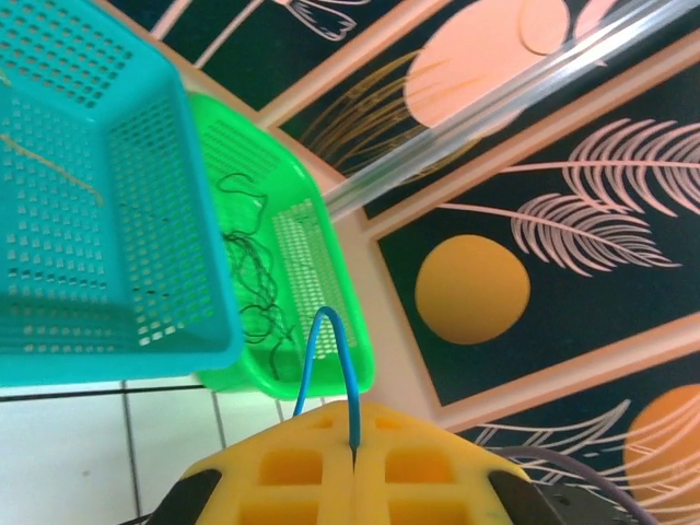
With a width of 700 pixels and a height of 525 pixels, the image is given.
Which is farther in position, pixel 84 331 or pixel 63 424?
pixel 84 331

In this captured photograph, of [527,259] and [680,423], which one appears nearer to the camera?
[680,423]

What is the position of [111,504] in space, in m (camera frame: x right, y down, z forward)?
(-0.175, 0.177, 0.316)

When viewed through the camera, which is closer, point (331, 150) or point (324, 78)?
point (324, 78)

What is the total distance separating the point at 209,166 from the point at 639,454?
26.84 inches

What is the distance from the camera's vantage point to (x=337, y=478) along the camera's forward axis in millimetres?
63

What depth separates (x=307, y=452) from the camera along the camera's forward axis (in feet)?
0.234

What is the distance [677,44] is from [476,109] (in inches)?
11.19

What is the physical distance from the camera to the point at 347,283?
2.044ft

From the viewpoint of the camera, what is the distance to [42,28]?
15.07 inches

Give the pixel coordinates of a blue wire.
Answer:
[328, 312]

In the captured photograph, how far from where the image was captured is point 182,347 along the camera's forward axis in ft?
1.177

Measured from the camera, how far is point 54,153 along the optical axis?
410 mm

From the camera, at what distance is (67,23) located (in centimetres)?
38.8

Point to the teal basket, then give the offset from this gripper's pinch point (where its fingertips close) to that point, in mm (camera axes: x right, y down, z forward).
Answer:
(208,273), offset (-124, -26, 286)

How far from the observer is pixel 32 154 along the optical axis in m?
0.386

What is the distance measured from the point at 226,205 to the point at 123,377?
1.293 ft

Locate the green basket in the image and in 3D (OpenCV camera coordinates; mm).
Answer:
(328, 273), at (-28, 13, 635)

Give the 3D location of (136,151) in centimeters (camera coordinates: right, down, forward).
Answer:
(-22.0, -11.8, 44.6)

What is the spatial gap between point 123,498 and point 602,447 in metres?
0.568
